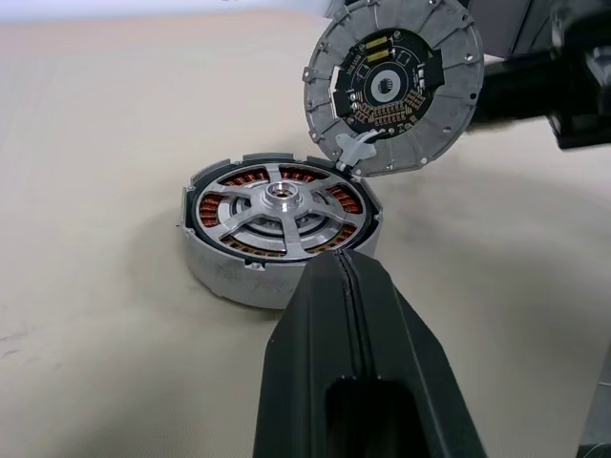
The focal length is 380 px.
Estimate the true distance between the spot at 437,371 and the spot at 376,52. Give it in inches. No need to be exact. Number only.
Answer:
6
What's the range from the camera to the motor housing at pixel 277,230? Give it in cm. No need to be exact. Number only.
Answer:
18
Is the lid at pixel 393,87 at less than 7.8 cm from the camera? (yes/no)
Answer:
No
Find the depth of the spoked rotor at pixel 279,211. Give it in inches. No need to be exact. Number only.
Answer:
7
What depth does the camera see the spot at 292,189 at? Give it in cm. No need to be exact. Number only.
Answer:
19
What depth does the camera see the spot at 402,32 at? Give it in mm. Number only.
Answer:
172
